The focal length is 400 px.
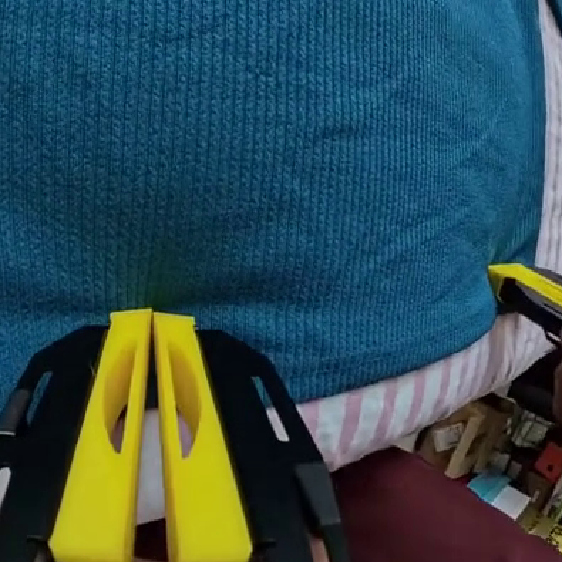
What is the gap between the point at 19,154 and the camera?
0.291 feet

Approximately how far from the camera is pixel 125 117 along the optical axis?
10.0 cm

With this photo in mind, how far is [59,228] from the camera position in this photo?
0.100 metres

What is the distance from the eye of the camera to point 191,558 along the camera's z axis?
5.8 centimetres

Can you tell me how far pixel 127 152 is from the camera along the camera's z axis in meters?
0.102

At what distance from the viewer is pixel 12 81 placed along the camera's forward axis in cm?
8.2

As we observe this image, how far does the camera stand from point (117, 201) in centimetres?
10.6

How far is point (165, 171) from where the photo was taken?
4.33 inches

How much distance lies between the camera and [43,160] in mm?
92
